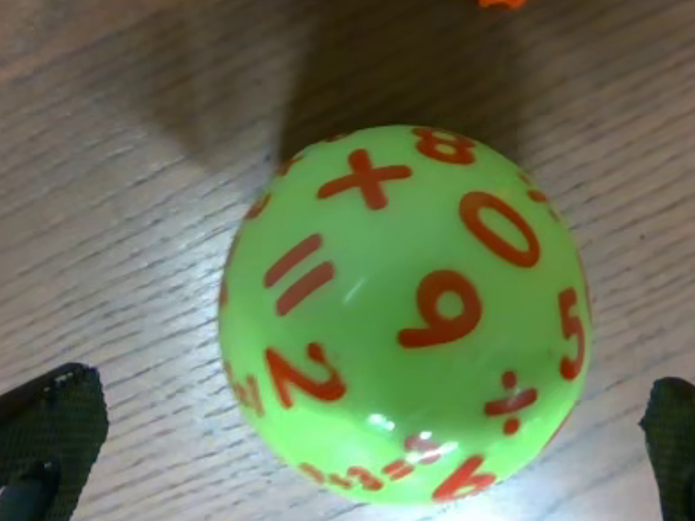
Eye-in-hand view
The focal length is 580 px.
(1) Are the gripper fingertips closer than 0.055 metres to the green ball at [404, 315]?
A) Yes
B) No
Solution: A) Yes
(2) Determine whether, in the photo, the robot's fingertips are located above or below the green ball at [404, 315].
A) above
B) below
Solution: B) below
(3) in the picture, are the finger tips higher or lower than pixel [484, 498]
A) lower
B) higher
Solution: B) higher
